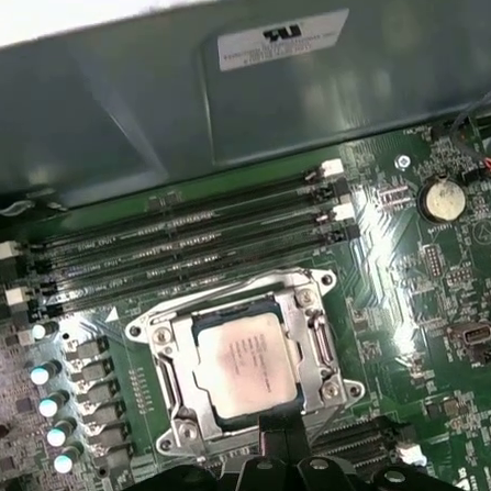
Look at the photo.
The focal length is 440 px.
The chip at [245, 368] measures 4 cm across.
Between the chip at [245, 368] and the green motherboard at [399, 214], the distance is 11 cm.
